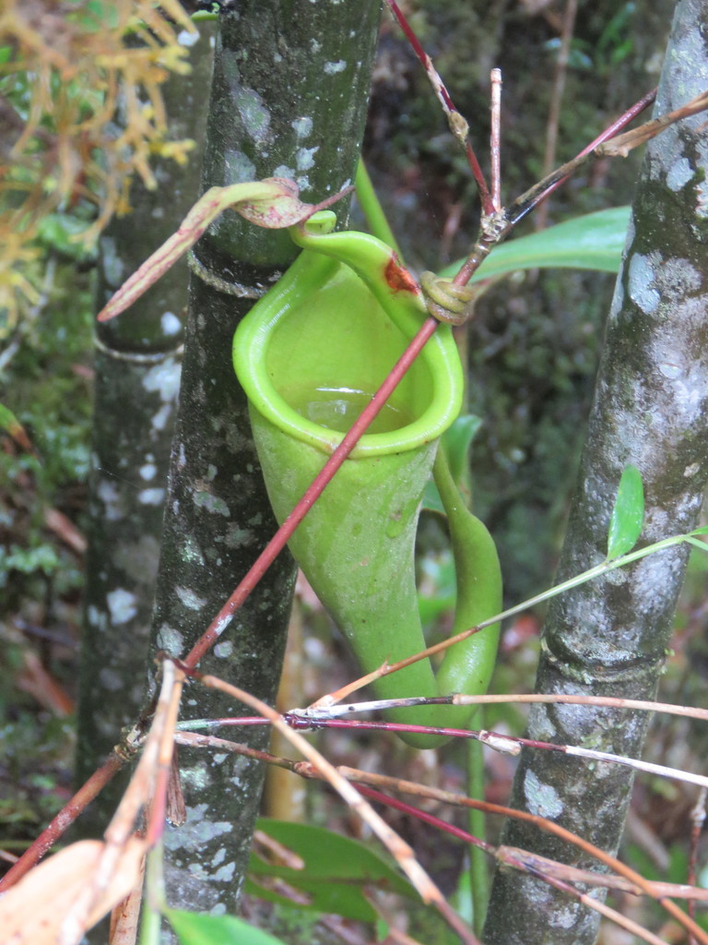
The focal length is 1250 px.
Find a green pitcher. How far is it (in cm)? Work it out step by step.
Pixel: (384, 469)
Opposite edges: (305, 227), (437, 741)
Size in pixels = sqrt((437 - 305)**2 + (741 - 227)**2) = 531 px
True size ~ 14.3 cm
Distance = focal length * true size / size in pixels = 1250 * 14.3 / 531 = 33.7 cm
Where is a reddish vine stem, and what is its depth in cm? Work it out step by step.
Pixel: (309, 496)
Opposite edges: (190, 668), (433, 319)
Size in pixels = sqrt((433 - 190)**2 + (668 - 319)**2) = 425 px
True size ~ 10.5 cm
Distance = focal length * true size / size in pixels = 1250 * 10.5 / 425 = 30.9 cm
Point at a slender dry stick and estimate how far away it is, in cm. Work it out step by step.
Pixel: (580, 161)
Opposite edges: (506, 217), (655, 97)
Size in pixels = sqrt((655 - 506)**2 + (217 - 97)**2) = 191 px
True size ~ 4.8 cm
Distance = focal length * true size / size in pixels = 1250 * 4.8 / 191 = 31.4 cm
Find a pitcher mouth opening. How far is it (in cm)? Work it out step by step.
Pixel: (344, 370)
Opposite edges: (236, 335), (459, 408)
Size in pixels = sqrt((459 - 236)**2 + (408 - 335)**2) = 235 px
True size ~ 6.4 cm
Distance = focal length * true size / size in pixels = 1250 * 6.4 / 235 = 34.0 cm
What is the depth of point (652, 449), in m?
0.329
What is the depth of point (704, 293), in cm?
31.6
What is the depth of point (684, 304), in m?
0.316
